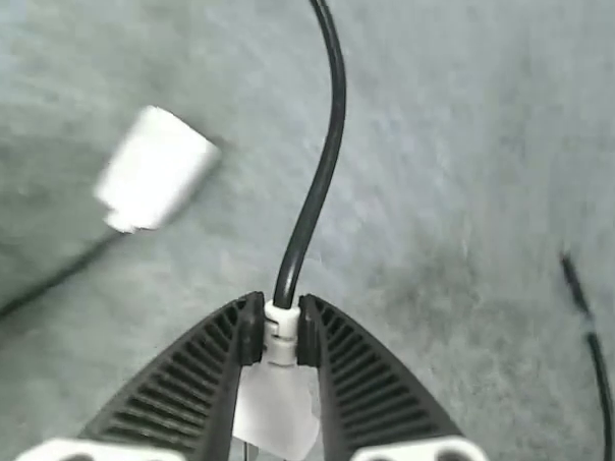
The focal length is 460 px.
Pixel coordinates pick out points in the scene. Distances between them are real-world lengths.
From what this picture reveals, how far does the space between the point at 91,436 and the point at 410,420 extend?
0.06 meters

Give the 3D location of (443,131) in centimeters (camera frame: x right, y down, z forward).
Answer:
(7.1, -5.2, 24.0)

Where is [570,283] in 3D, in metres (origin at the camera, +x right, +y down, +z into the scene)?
(0.139, 0.028, 0.242)

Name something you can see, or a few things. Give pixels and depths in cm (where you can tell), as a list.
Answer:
- blurred white block (156, 168): 20.6 cm
- held plug (278, 402)

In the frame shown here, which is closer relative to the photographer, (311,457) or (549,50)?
(311,457)

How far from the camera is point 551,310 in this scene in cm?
24.0

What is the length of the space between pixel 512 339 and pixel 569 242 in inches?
2.36

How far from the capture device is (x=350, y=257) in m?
0.23

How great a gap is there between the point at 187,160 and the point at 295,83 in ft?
0.23

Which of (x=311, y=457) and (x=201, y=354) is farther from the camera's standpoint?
(x=311, y=457)

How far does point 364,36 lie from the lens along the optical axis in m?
0.24

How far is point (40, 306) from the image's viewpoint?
0.721 ft

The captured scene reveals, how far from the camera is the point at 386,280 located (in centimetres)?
23.4

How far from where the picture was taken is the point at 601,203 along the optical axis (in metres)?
0.24

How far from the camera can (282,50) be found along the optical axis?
0.770ft

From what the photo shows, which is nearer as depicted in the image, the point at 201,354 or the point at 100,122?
the point at 201,354

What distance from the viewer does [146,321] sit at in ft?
0.73
